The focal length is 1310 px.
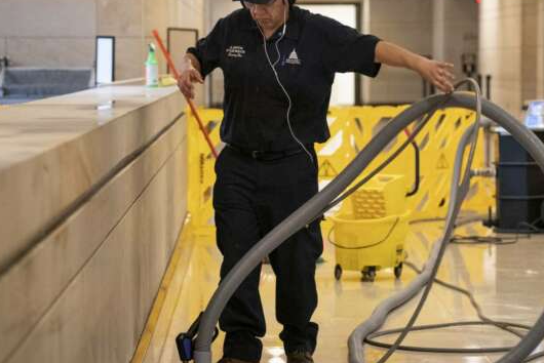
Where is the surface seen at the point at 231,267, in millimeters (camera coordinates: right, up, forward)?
(-170, -358, 5509)

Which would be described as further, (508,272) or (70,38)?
(70,38)

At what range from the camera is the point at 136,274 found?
5464 millimetres

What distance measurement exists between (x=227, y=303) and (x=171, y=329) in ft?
4.29

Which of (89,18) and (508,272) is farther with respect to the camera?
(89,18)

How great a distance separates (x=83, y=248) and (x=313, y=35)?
2.11m

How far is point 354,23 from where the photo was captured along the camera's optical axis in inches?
1711

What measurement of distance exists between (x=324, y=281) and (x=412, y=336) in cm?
173

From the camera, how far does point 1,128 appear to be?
364 cm

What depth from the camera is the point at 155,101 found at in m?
6.48

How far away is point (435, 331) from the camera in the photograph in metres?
6.55

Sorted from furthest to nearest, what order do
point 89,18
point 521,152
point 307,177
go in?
point 89,18
point 521,152
point 307,177

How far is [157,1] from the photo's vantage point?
42.2ft

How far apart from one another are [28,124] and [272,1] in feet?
5.30

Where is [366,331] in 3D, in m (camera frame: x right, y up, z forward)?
(0.45, -0.70, 6.20)

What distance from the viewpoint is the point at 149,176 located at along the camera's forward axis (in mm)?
6111

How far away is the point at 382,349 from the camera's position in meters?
6.11

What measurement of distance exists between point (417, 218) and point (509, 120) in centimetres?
659

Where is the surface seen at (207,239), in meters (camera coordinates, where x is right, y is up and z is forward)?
(-0.49, -0.44, 10.07)

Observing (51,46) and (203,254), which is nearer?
(203,254)

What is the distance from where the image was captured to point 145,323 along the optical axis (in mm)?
6024

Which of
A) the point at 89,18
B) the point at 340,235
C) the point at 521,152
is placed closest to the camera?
the point at 340,235

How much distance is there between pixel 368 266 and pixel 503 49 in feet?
57.8
